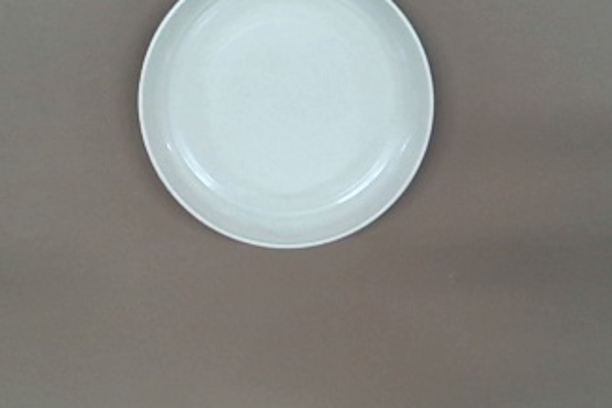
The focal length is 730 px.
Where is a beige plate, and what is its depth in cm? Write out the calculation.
Position in the image: (286, 102)
Edge pixels: (137, 102), (434, 102)
Span in the image = 434 - 137 = 297 px
True span ≈ 19.9 cm
Depth = focal length * true span / span in the image = 730 * 19.9 / 297 = 48.9 cm
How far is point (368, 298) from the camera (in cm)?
55.8
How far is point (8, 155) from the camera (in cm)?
52.4
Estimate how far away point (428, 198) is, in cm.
53.3
